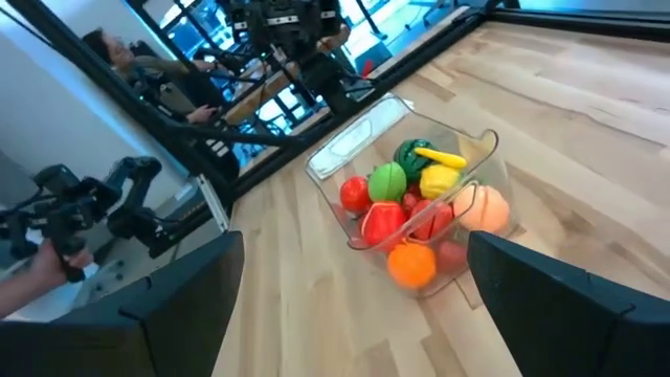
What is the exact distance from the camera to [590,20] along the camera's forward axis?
0.495 m

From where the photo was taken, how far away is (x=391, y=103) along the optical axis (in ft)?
2.325

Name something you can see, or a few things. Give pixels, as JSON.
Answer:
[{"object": "person", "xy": [110, 58]}]

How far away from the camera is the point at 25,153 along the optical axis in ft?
10.723

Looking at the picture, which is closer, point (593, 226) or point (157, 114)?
point (593, 226)

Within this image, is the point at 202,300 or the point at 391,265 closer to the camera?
the point at 202,300

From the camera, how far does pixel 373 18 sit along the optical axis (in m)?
4.051

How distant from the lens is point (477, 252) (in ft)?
0.349

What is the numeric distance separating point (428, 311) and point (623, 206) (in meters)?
0.198

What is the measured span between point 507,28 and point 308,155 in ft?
1.578

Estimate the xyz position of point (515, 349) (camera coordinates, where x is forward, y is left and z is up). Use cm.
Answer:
(8.9, -4.8, -4.2)

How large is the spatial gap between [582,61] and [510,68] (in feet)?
0.357

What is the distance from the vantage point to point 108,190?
30.90 inches

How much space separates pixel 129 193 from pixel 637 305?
97.3 cm

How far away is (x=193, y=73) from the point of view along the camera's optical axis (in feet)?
7.094

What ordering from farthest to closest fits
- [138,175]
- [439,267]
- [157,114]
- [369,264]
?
[138,175], [157,114], [369,264], [439,267]

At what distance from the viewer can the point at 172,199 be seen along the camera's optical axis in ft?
11.438

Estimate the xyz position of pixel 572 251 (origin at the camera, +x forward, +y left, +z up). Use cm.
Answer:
(29.8, -21.0, -5.7)
